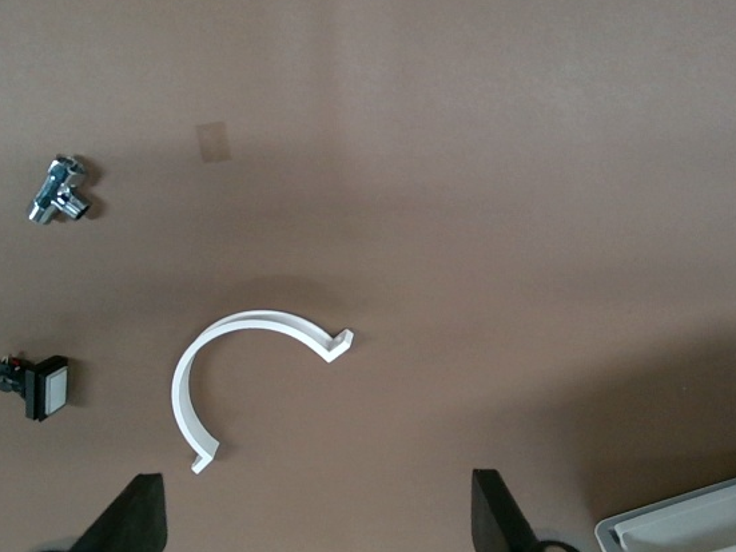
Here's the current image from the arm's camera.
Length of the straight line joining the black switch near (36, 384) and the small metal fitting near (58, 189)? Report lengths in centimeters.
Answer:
17 cm.
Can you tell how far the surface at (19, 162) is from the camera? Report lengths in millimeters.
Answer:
409 mm.
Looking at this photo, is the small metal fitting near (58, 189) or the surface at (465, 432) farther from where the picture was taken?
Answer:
The surface at (465, 432).
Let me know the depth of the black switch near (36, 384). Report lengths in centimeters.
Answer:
44 cm.
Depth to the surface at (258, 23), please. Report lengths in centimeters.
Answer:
38 cm.
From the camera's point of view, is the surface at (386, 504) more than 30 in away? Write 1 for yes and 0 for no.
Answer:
0
